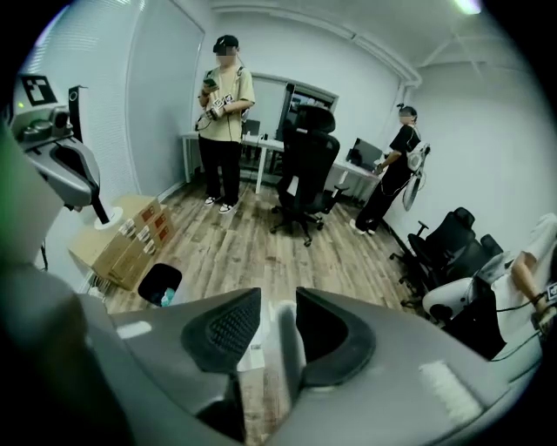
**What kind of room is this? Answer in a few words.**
An office or workroom

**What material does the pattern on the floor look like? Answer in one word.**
Wood

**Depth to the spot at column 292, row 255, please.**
1.22 metres.

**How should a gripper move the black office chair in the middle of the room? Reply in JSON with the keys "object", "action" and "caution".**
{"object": "black office chair", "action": "hold the backrest or an armrest and push it slowly along the floor", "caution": "it may roll or swivel, so keep clear of the people and the desk"}

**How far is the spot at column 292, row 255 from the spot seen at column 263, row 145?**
1.38 metres.

